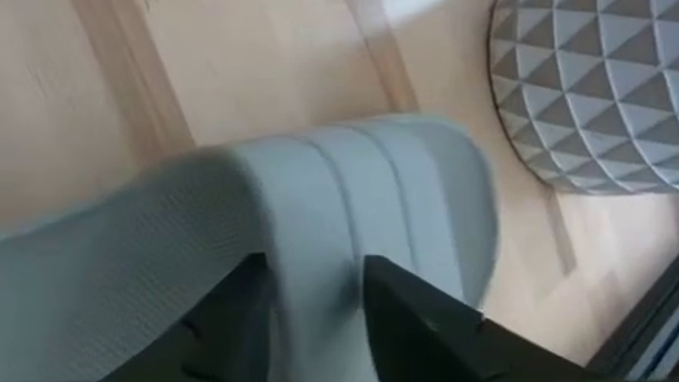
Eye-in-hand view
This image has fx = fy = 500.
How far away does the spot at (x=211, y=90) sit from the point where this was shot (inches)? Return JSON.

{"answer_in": 6.2}

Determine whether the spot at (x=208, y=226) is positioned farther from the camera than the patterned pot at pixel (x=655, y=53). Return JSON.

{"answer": false}

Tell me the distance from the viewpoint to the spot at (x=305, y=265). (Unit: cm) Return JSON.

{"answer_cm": 9.9}

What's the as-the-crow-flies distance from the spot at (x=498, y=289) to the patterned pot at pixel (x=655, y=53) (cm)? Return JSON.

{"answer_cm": 11.1}

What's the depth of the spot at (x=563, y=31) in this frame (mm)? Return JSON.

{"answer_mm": 217}

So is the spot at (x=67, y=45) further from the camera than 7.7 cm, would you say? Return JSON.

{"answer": true}

